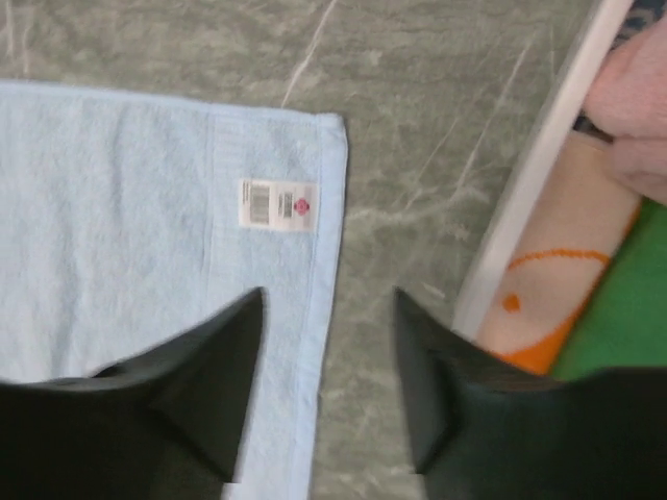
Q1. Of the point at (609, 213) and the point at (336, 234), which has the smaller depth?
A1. point at (609, 213)

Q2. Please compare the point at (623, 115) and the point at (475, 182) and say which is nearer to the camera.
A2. point at (623, 115)

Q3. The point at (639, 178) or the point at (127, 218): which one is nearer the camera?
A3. point at (639, 178)

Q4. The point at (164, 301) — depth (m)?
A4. 0.273

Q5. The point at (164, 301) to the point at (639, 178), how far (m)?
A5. 0.269

